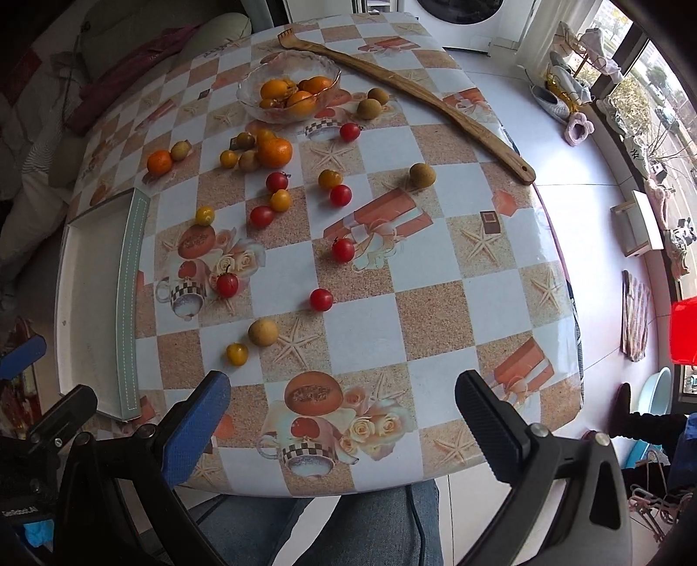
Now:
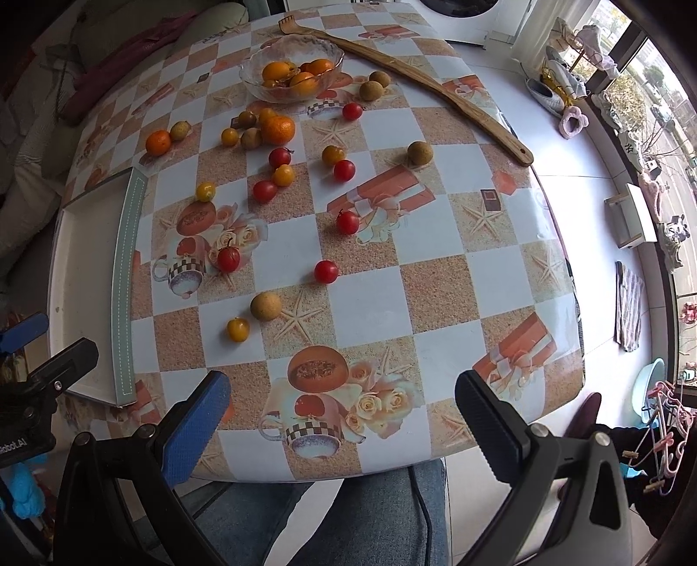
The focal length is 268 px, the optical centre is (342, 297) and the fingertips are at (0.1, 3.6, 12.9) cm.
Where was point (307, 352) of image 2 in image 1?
[303, 376]
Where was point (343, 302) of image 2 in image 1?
[338, 329]
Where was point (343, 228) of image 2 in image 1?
[338, 255]
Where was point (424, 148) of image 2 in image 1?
[426, 169]
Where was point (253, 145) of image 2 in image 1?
[251, 167]
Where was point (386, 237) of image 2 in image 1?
[381, 264]
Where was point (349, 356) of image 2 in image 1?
[344, 382]
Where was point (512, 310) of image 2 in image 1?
[508, 336]
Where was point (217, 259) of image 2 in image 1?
[216, 284]
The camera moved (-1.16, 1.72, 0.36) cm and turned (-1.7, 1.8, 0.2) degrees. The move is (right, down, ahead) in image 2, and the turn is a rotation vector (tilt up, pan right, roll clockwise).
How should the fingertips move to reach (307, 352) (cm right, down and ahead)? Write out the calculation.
In image 1: (303, 376)
Lens distortion: too large to triangulate
Depth by eye ≈ 22.8 cm
Right of the camera = (x - centre x) * depth / focal length = (307 - 342) * 22.8 / 268 = -3.0 cm
Down from the camera = (y - centre y) * depth / focal length = (352 - 297) * 22.8 / 268 = 4.7 cm
From the fingertips = (right, down, depth) - fingertips = (-3.0, 4.7, 22.8) - (0.1, 3.6, 12.9) = (-3.1, 1.1, 9.9) cm
Between the fingers? no
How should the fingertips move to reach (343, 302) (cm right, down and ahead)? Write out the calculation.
In image 1: (338, 329)
Lens distortion: small
Corrected for the turn = (338, 329) rotated by (1.7, -1.8, -0.2) degrees = (330, 321)
Parallax in y = 321 - 302 = 19 px
Pixels from centre = 321 - 297 = 24 px
Depth = (focal length * move down - pixels from centre * move ahead) / parallax = (268 * 1.72 - 24 * 0.36) / 19 = (460.96 - 8.64) / 19 = 452.32 / 19 = 23.8 cm
Right of the camera = (x - centre x) * depth / focal length = (343 - 342) * 23.8 / 268 = 0.1 cm
Down from the camera = (y - centre y) * depth / focal length = (302 - 297) * 23.8 / 268 = 0.4 cm
From the fingertips = (right, down, depth) - fingertips = (0.1, 0.4, 23.8) - (0.1, 3.6, 12.9) = (0.0, -3.2, 10.9) cm
Between the fingers? no
